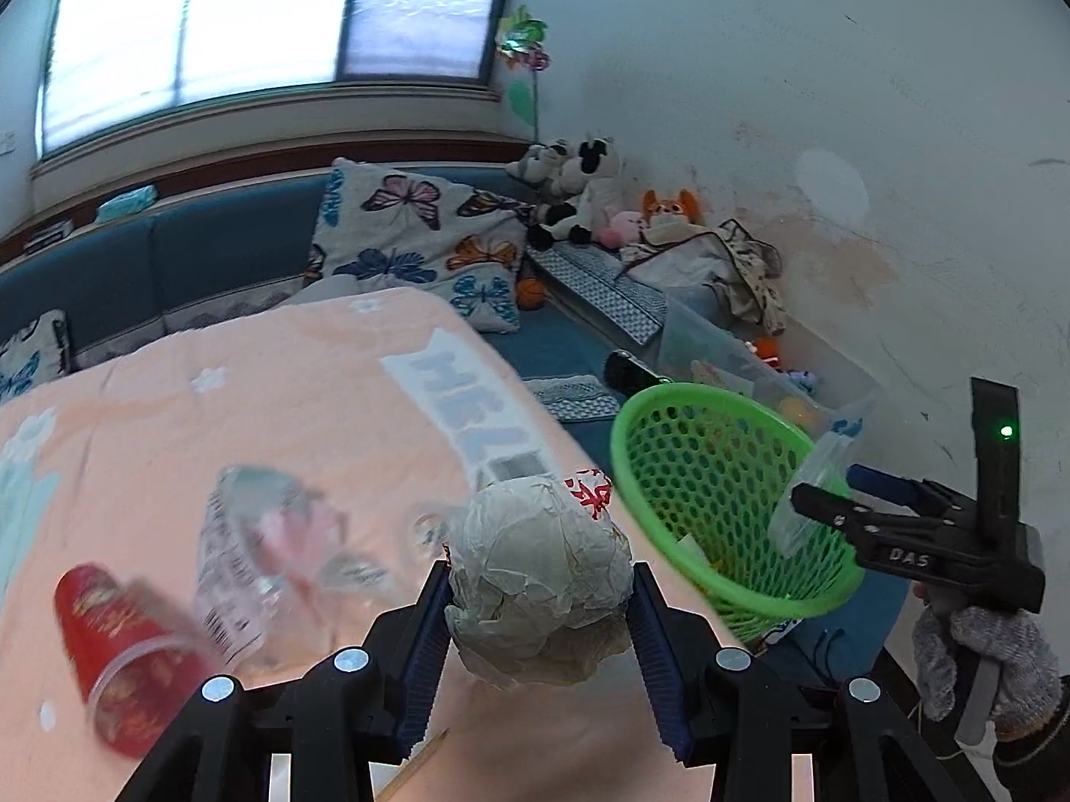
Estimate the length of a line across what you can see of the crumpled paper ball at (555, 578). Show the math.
Real size ≈ 4.2 cm
Opposite edges: (450, 581), (632, 577)
Size in the image = √((632 - 450)² + (581 - 577)²) = 182 px
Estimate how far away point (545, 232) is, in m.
1.235
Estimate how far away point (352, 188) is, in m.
0.955
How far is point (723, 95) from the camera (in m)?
0.828
